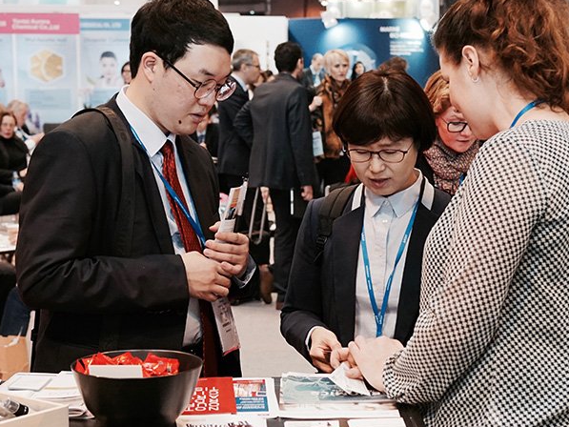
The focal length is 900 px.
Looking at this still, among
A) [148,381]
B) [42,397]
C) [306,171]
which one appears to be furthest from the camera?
[306,171]

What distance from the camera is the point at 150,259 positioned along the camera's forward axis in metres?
1.86

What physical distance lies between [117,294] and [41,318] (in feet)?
0.98

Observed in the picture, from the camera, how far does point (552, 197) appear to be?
1.35 meters

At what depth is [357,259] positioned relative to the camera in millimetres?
2092

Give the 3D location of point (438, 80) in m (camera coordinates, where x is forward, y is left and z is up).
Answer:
(2.94, -0.51, 0.44)

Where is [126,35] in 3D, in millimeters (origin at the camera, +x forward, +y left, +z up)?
(7215, 1246, 1404)

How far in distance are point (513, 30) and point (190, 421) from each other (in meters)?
0.84

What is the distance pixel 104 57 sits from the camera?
7.30 meters

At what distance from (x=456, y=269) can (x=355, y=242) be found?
0.71m

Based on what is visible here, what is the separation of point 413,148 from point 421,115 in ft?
0.27

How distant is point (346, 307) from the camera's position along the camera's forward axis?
2081 millimetres

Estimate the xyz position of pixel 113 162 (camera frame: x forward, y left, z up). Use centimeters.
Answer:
(190, 35, 11)

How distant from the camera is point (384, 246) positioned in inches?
82.2

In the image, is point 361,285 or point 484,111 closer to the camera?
point 484,111

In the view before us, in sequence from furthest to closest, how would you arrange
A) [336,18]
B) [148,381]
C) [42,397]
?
[336,18] → [42,397] → [148,381]

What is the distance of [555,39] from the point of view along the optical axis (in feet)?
4.85

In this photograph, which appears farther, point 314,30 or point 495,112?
point 314,30

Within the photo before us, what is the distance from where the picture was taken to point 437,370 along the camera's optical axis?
4.74 feet

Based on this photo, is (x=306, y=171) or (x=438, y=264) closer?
(x=438, y=264)

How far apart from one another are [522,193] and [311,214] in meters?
0.92

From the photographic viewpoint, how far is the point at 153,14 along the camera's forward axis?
77.1 inches

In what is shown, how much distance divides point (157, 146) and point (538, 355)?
965 millimetres
